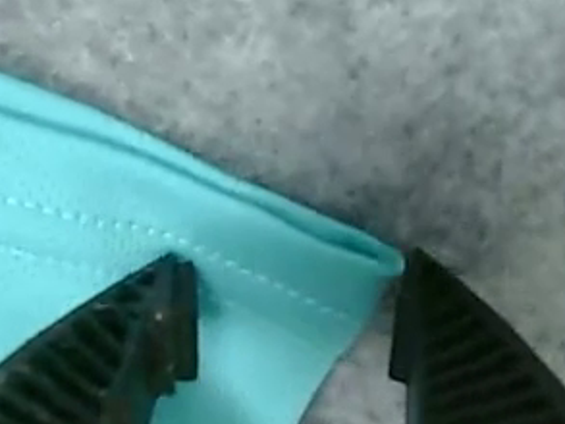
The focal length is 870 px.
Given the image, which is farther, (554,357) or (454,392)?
(554,357)

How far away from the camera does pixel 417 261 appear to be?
0.396ft

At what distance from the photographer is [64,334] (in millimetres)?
110

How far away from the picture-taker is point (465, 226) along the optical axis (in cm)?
12.0

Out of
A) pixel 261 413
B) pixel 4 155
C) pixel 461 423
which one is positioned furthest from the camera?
pixel 261 413

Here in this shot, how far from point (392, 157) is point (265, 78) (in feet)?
0.065

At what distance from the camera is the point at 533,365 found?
0.346ft

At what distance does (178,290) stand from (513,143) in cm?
4.9

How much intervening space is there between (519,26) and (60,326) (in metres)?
0.067

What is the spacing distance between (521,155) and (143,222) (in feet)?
0.169

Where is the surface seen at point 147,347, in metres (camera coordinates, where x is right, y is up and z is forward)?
(-0.018, -0.018, 0.117)

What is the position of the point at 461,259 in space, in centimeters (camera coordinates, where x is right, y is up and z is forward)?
(2.5, -0.6, 12.3)

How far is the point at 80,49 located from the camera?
107 millimetres

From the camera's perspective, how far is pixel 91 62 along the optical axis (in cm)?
10.8

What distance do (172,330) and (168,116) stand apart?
1.19 inches

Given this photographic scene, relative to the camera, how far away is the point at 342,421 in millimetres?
142

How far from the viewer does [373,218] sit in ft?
0.392

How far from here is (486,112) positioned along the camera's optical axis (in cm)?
11.0

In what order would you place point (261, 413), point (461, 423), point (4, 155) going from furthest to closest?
point (261, 413) → point (4, 155) → point (461, 423)

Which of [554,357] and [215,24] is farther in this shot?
[554,357]

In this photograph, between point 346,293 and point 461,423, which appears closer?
point 461,423

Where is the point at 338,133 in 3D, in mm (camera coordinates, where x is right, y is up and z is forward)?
(7, 10, 112)

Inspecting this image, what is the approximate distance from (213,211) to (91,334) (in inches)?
0.90
